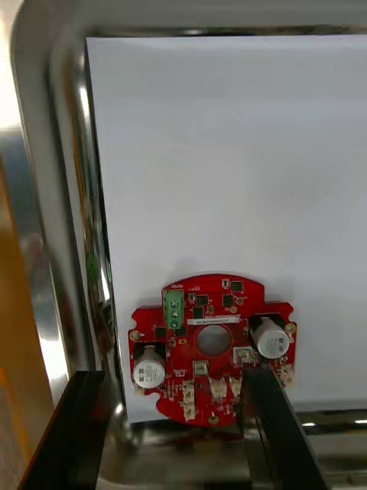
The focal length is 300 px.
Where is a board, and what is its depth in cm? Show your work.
Pixel: (210, 347)
Edges: (129, 350), (295, 350)
Span in pixels = 295 - 129 = 166 px
True span ≈ 9.1 cm
Distance from the camera = focal length * true span / span in pixels = 300 * 9.1 / 166 = 16.4 cm
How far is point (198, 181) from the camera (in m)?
0.140
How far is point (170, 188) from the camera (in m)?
0.140
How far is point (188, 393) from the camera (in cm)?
16.5
